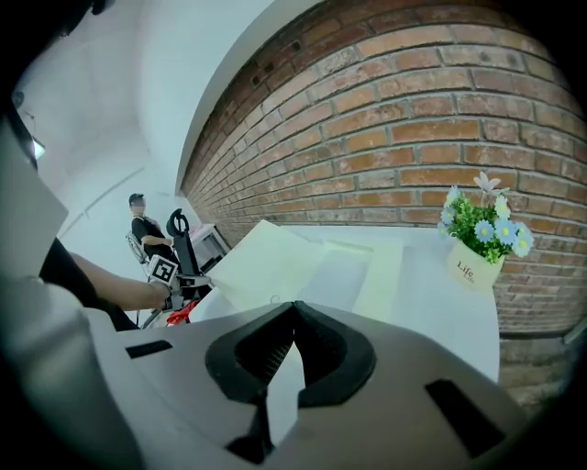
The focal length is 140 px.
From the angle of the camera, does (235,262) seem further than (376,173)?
Yes

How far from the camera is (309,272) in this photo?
0.41 m

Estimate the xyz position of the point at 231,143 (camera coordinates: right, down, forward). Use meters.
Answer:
(-0.325, -0.479, 0.616)

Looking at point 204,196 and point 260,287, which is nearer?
point 260,287

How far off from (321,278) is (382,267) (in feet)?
0.53

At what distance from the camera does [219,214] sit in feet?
4.46

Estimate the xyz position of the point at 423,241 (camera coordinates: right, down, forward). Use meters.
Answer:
(0.366, 0.019, 0.307)

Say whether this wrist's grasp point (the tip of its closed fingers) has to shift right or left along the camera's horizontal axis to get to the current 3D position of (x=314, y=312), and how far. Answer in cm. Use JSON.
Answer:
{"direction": "right", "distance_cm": 2.2}

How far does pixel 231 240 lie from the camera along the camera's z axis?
1659 millimetres

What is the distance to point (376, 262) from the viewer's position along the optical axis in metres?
0.29

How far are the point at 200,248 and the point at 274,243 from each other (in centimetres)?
245.2

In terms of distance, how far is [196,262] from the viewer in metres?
0.70

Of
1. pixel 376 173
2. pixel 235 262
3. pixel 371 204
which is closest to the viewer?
pixel 376 173

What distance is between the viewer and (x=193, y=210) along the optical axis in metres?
2.11

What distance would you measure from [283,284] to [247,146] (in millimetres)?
619

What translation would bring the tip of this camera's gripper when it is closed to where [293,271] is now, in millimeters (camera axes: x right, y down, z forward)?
(5, 61, 321)

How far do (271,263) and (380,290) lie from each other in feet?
1.05

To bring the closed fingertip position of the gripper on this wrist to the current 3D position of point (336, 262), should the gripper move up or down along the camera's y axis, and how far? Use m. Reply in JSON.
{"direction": "down", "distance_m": 0.029}

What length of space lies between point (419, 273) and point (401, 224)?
195mm

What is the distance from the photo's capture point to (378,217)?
1.401 ft

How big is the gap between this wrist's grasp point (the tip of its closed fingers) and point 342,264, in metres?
0.31

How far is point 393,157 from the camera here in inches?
11.62

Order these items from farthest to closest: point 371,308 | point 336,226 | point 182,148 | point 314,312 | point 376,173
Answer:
point 182,148 → point 336,226 → point 376,173 → point 371,308 → point 314,312

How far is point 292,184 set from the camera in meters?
0.56

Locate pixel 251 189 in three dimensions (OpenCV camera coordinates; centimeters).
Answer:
(-24.0, -26.1, 75.8)

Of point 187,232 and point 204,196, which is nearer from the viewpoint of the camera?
point 187,232

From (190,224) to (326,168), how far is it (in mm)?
2600
